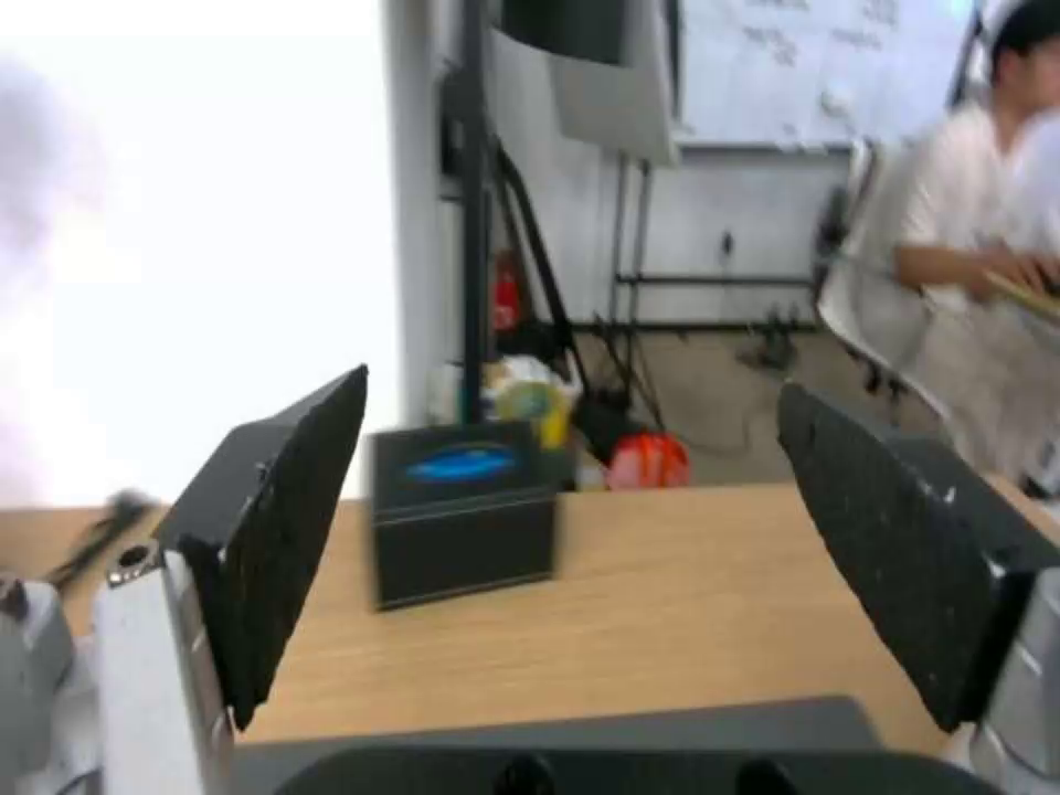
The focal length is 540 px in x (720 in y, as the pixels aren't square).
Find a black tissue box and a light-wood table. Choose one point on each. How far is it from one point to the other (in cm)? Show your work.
Black tissue box: pixel (463, 509), depth ≈ 55.1 cm
Light-wood table: pixel (686, 617), depth ≈ 58.3 cm
Gap in the image plane ≈ 25.7 cm
Depth gap = 58.3 − 55.1 = 3.2 cm
Distance = √(gap in the image plane² + depth gap²) = √(25.7² + 3.2²) = 25.9 cm
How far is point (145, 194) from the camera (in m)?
0.557
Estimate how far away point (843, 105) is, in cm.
272.8
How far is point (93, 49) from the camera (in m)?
0.507
